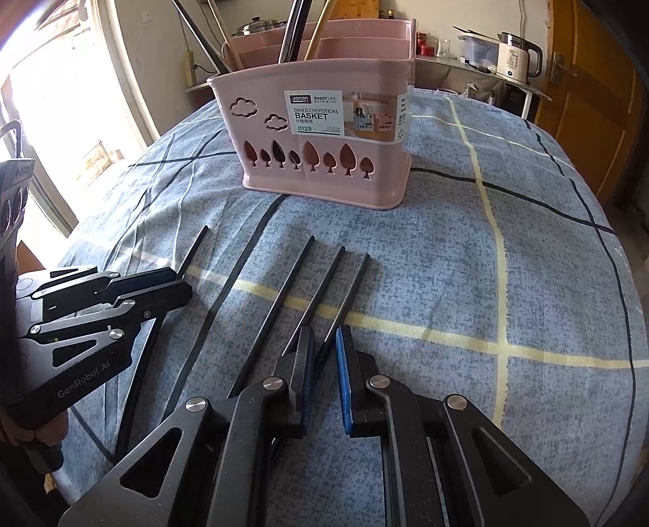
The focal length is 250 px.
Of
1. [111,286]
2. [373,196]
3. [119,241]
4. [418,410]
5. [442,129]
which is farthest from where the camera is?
[442,129]

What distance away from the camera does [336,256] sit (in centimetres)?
15.6

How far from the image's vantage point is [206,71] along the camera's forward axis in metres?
1.022

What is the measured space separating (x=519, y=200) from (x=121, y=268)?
37.1 cm

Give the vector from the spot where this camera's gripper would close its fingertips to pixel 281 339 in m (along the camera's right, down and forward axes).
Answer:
(-0.023, -0.001, 0.001)

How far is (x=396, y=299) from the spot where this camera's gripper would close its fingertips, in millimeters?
45

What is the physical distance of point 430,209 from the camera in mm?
172

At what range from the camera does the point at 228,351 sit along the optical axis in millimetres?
128

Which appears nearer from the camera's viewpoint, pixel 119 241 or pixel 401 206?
pixel 401 206

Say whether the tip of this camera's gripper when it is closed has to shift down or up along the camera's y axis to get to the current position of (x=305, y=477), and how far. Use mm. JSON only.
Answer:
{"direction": "down", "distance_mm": 59}

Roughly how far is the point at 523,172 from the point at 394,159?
187 millimetres

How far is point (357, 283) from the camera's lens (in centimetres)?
14.4

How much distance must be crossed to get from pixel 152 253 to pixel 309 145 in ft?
0.518

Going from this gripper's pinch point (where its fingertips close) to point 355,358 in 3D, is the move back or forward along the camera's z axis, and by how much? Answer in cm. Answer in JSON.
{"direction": "back", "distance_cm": 3.6}

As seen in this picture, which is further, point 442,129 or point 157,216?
point 442,129

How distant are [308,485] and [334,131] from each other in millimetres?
202

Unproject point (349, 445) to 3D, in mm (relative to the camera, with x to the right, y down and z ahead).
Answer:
(12, 80, 95)

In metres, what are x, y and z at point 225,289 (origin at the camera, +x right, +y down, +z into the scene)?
(-0.063, 0.011, 0.152)

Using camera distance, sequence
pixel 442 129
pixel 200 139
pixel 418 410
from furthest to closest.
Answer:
1. pixel 200 139
2. pixel 442 129
3. pixel 418 410

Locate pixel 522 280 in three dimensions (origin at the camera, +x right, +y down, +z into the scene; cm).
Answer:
(13.2, 0.6, 12.6)

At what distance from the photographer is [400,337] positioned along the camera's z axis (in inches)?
4.81

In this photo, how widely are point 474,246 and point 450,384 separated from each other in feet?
0.307

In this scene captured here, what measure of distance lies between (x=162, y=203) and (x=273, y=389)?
24.0cm

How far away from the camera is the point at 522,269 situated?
130 millimetres

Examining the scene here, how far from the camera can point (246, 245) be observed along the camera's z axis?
0.172 m

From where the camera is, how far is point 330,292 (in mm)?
142

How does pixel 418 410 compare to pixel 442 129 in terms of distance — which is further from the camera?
pixel 442 129
